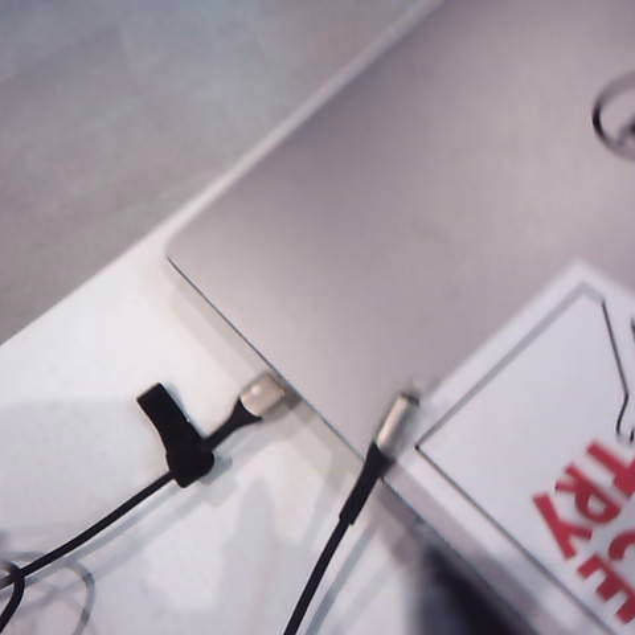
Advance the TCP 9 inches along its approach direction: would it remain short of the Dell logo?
No
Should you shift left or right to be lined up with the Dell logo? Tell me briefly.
It's right for the Dell logo.
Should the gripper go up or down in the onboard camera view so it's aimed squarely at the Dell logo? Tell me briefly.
Go up.
